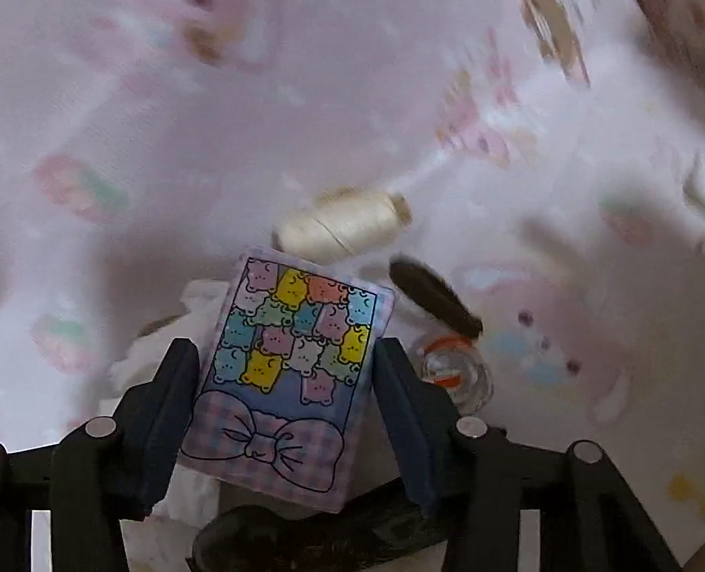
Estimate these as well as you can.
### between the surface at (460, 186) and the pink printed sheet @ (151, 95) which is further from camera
the surface at (460, 186)

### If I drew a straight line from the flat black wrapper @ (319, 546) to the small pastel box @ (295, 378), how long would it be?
approx. 6.2 cm

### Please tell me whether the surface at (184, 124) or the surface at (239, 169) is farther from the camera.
the surface at (239, 169)

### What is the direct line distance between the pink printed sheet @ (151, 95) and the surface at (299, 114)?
approx. 4.8 cm

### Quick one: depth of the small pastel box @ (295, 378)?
approx. 11.2 cm

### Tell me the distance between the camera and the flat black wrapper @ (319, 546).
approx. 11.7 cm

